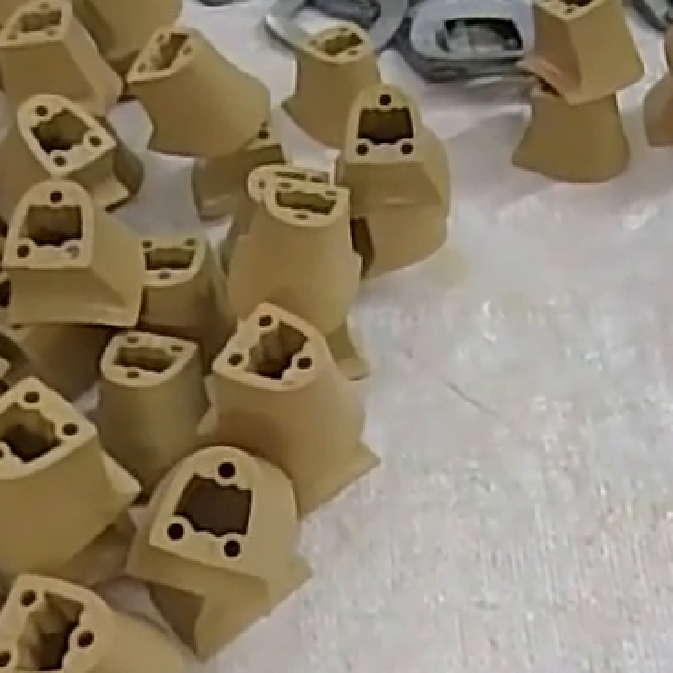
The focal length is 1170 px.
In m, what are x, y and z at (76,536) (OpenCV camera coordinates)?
(-0.075, 0.058, 0.345)

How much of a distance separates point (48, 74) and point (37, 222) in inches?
3.65

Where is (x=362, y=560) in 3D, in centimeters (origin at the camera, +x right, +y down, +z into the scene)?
(0.8, 7.2, 38.1)

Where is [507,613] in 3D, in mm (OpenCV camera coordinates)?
(54, 87, 369)

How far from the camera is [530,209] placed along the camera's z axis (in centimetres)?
48.0

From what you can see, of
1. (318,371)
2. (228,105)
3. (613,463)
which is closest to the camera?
(318,371)

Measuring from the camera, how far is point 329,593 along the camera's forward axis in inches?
14.76

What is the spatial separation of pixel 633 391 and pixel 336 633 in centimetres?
14.1

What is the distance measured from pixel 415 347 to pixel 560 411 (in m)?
0.058

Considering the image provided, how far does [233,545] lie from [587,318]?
18.5cm

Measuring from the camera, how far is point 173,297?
1.356 ft

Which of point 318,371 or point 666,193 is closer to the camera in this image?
point 318,371

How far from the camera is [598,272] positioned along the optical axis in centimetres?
45.7

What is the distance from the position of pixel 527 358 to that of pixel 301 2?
23.6cm

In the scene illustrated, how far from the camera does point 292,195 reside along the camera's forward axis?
15.38 inches

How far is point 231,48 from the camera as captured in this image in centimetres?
54.5

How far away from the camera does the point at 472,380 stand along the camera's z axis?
423 mm

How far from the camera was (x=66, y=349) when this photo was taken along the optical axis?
408 mm

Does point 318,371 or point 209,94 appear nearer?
point 318,371

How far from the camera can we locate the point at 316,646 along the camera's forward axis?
0.364 m

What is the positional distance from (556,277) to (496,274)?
0.94 inches

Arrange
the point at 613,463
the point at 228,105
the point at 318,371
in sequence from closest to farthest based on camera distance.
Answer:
the point at 318,371 → the point at 613,463 → the point at 228,105

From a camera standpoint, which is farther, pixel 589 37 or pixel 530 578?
pixel 589 37
